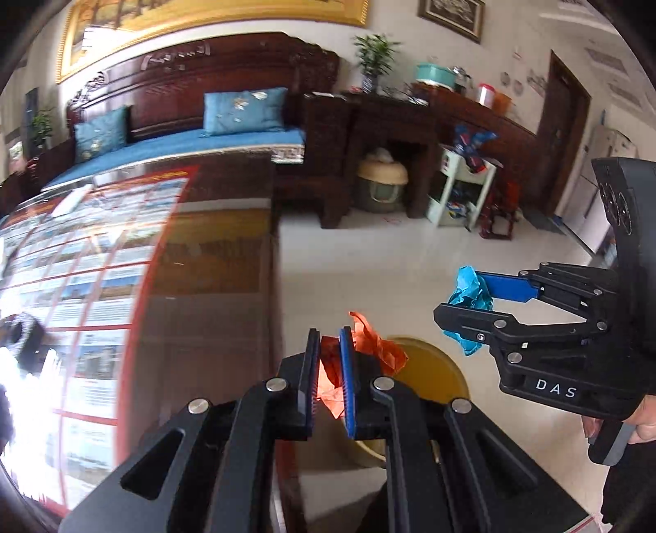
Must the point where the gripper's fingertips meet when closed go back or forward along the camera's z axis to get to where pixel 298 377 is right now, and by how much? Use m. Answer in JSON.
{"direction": "back", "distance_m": 0.049}

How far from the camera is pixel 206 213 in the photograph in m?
0.37

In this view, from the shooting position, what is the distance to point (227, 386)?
0.579ft

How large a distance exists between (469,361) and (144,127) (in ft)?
7.30

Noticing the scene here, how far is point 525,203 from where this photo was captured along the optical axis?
6.983 feet

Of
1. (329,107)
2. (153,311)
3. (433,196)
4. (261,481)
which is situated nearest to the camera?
(261,481)

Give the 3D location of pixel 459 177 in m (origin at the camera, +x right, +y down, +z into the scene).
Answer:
(0.795, -0.589, 1.313)

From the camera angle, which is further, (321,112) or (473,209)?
(473,209)

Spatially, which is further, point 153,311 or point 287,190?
point 287,190

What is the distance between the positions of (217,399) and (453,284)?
1.16m

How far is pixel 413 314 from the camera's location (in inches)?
36.92

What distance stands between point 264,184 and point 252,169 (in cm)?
9.9

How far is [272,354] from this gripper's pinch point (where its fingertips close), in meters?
0.10

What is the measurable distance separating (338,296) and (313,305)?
0.348 ft

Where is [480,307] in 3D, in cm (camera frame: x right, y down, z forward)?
(10.6, 2.3, 15.3)

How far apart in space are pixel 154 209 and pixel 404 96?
60.41 inches

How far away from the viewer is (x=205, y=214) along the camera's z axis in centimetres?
36.5

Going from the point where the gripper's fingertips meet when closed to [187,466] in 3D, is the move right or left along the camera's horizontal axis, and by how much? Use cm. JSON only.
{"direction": "left", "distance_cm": 3.3}

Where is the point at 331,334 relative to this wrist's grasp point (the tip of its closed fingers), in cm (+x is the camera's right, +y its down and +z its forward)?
(0.8, 16.9, 69.9)

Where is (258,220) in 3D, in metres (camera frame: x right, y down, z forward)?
(-0.107, -0.080, 0.363)

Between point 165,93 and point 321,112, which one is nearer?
point 321,112

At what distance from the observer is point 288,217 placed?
4.455 feet

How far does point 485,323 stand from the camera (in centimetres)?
11.6

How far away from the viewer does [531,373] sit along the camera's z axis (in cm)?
7.2

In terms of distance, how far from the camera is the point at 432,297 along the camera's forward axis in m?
1.02

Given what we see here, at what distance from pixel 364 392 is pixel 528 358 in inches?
2.95

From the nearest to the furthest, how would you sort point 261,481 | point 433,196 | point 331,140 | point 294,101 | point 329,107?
point 261,481
point 329,107
point 331,140
point 294,101
point 433,196
